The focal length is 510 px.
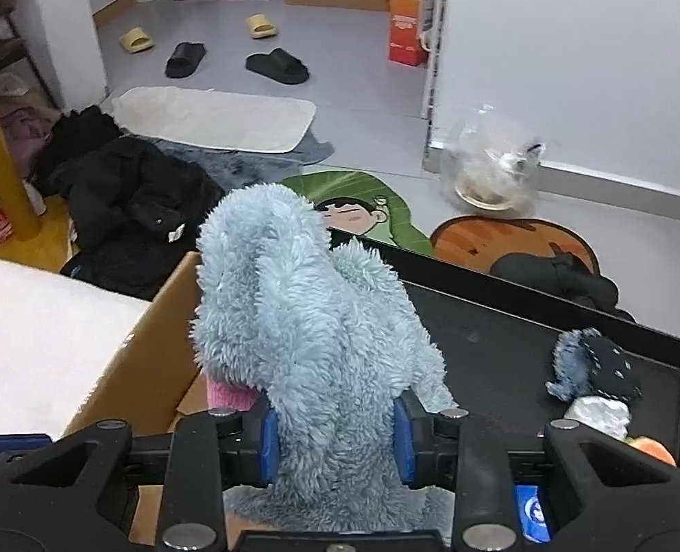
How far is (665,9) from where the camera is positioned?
837mm

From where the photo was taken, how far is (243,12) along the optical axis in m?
2.139

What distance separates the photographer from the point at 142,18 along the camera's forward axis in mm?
2178

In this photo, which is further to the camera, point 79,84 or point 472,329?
point 79,84

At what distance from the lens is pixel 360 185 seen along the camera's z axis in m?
1.256

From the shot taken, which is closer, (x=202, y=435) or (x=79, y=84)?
(x=202, y=435)

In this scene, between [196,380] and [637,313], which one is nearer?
[196,380]

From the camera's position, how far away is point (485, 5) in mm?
964

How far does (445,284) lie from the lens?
16.31 inches

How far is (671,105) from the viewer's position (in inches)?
39.19

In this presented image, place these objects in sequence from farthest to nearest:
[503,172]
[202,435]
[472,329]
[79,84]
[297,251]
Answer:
[79,84]
[503,172]
[472,329]
[297,251]
[202,435]

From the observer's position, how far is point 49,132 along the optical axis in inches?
50.20

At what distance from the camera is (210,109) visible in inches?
58.82

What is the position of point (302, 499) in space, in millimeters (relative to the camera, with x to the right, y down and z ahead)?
(-9, 55, 117)

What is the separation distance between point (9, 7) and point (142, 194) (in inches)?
28.21

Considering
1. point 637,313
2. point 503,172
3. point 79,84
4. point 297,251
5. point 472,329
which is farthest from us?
point 79,84

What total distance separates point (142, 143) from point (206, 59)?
95.5 centimetres

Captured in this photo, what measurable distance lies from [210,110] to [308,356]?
1.530 m

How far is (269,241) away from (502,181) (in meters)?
1.095

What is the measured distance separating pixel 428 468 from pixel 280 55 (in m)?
1.703

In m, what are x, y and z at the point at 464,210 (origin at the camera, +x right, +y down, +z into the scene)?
(0.302, -0.158, 1.207)

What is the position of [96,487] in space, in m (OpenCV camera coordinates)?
(-0.038, 0.033, 0.068)

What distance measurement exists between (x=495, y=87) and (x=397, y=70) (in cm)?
66.8
